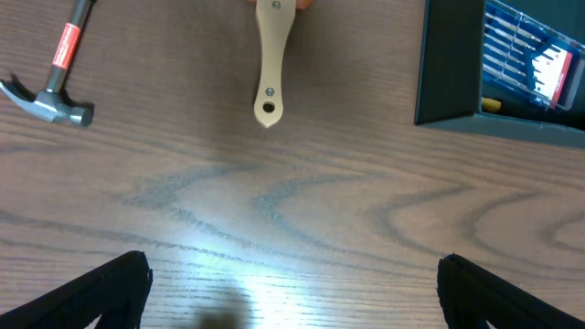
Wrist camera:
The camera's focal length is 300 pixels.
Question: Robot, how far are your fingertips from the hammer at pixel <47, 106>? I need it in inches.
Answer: About 9.6 in straight-line.

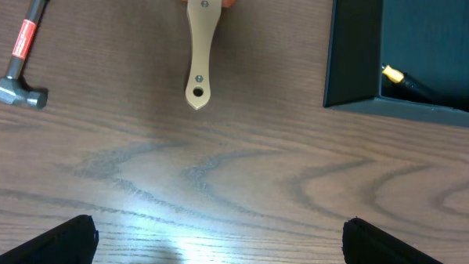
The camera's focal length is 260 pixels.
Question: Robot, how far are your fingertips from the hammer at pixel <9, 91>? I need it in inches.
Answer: About 9.6 in straight-line.

